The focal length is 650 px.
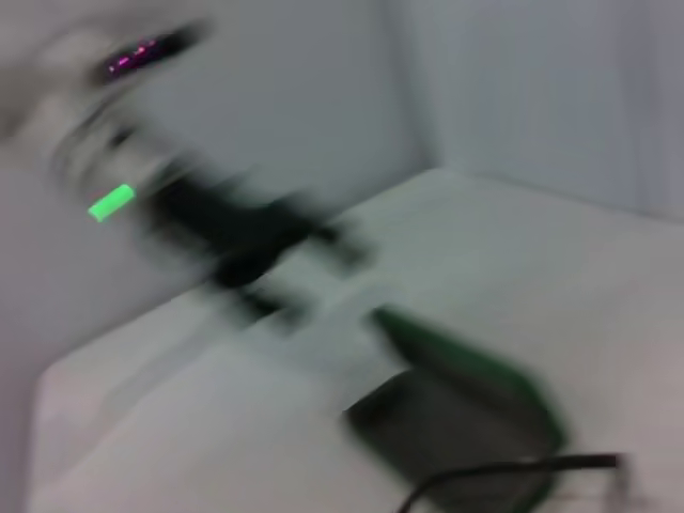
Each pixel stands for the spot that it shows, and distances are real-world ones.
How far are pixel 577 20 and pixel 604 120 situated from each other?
9.5 cm

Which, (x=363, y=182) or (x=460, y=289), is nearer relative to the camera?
(x=460, y=289)

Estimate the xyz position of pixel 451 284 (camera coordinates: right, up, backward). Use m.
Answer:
(0.100, -0.026, -0.629)

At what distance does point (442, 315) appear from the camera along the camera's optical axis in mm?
586

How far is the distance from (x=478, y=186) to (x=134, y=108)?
43.0 centimetres

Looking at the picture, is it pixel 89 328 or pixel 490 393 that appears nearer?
pixel 490 393

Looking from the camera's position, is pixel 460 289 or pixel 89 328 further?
pixel 89 328

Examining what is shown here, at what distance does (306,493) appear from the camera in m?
0.46

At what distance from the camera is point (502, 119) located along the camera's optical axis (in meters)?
0.78

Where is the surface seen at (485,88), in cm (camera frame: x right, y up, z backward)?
(16.6, 20.7, -79.0)

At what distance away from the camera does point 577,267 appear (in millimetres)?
579

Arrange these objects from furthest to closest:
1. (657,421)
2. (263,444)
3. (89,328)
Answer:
(89,328), (263,444), (657,421)

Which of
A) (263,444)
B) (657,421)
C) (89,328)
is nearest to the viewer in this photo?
(657,421)

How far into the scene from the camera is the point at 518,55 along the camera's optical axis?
0.70 meters

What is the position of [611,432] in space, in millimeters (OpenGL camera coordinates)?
(162, -108, -403)

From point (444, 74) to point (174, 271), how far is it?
1.448 feet

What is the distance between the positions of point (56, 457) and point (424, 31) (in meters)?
0.66

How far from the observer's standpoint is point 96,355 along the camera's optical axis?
2.504 ft

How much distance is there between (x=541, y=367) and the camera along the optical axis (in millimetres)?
478

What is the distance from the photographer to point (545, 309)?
0.54 metres

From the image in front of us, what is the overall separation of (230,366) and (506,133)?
43.0cm

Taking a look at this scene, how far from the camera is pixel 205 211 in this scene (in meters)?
0.45

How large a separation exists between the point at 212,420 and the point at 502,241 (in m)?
0.34
